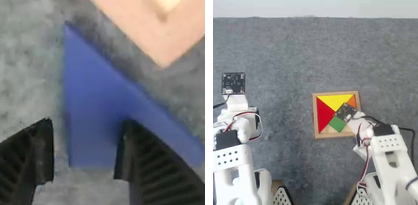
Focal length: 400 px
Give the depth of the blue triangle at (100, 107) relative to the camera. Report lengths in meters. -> Around 0.127m
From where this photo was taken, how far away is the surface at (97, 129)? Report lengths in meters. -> Around 0.131m
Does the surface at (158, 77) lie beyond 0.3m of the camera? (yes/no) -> No
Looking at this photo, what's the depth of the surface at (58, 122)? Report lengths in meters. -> Around 0.133m
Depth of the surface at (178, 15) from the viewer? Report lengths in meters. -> Around 0.113m
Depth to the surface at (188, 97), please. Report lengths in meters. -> Around 0.132m
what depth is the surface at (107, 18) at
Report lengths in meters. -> Around 0.118m
